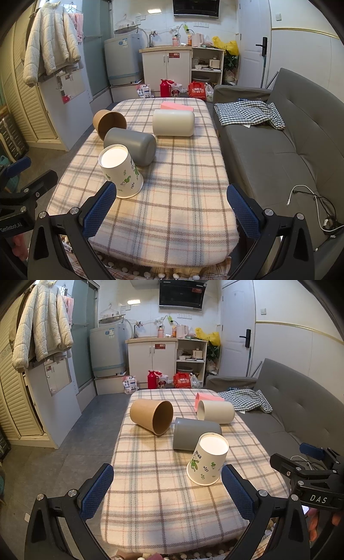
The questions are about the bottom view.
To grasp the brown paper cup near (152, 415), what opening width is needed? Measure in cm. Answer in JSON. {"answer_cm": 7.8}
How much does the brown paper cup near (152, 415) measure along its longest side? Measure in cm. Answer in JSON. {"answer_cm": 11.6}
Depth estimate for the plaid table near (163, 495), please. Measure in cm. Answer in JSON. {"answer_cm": 21.1}
